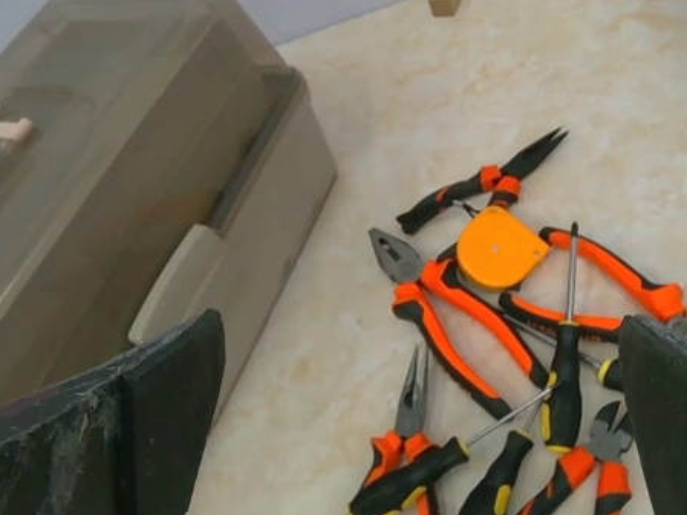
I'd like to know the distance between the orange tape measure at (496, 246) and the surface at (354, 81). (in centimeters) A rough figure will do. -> The distance is about 30 centimeters.
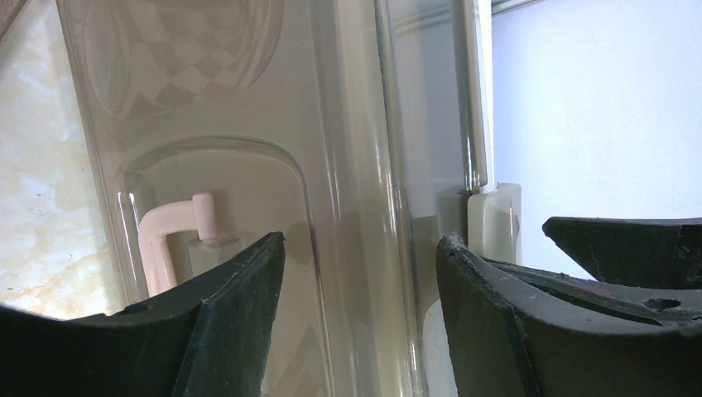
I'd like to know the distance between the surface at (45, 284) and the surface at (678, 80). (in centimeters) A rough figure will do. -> The distance is about 87 centimeters.
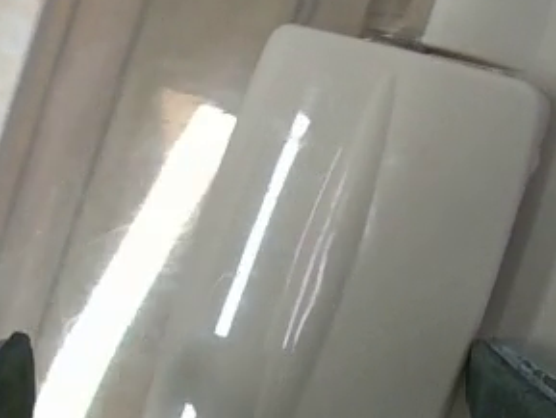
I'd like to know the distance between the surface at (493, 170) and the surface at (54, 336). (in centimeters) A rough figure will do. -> The distance is about 12 centimeters.
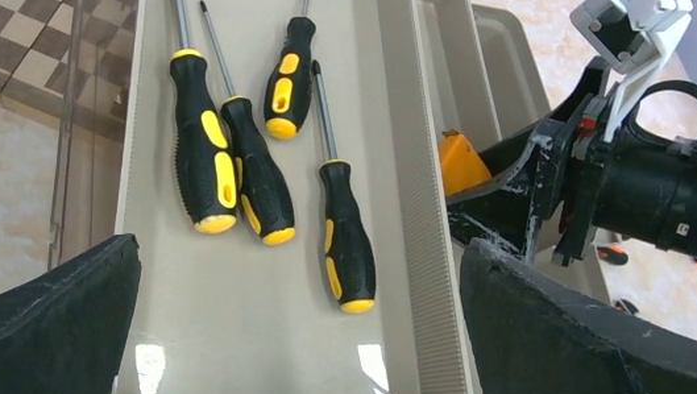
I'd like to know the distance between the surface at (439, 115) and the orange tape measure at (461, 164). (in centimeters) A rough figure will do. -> The distance is about 8 centimeters.
